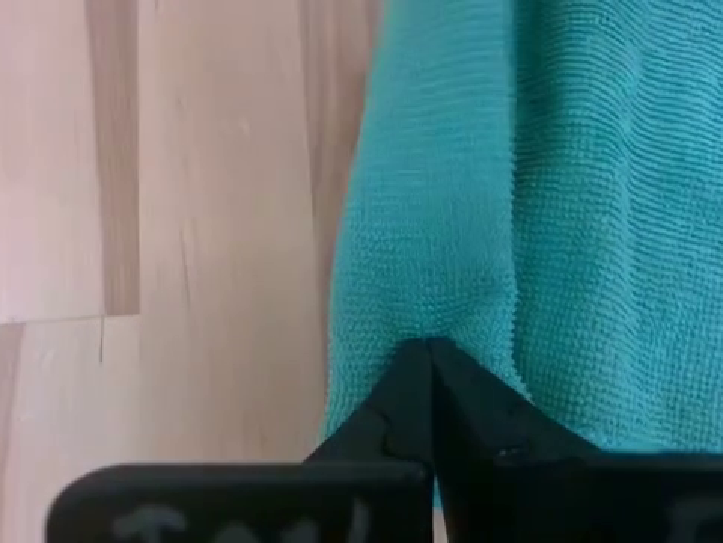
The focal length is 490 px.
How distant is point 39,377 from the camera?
108 mm

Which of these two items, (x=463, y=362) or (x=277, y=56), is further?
(x=277, y=56)

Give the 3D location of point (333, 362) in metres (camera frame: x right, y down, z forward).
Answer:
(-0.006, 0.018, 0.098)

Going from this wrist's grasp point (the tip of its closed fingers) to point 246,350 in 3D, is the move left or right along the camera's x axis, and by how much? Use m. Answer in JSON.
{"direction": "left", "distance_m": 0.038}

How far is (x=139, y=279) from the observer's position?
11.0 centimetres

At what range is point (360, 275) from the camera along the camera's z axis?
0.320 feet

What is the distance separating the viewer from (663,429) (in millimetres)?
99

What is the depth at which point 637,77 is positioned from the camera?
0.347 ft

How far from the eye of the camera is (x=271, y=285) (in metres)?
0.109

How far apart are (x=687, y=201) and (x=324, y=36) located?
91mm

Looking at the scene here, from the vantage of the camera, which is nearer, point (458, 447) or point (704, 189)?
point (458, 447)

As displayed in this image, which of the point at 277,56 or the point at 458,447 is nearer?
the point at 458,447

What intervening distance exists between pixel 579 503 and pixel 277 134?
0.316 feet

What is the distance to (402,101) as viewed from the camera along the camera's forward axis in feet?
0.334

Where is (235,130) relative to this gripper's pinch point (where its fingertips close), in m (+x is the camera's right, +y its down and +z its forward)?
(-0.042, -0.052, 0.004)

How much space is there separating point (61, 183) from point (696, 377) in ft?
0.480

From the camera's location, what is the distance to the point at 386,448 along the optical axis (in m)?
0.060

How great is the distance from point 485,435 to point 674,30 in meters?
0.103

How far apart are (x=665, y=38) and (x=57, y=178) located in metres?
0.142

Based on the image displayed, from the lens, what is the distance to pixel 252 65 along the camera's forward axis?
0.378ft

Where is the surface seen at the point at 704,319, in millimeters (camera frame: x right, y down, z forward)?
(73, 10, 101)

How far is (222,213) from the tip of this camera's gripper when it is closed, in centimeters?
5.5

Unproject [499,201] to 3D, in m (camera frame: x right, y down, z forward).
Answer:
(0.028, -0.014, 0.099)

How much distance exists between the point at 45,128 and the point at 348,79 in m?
0.072
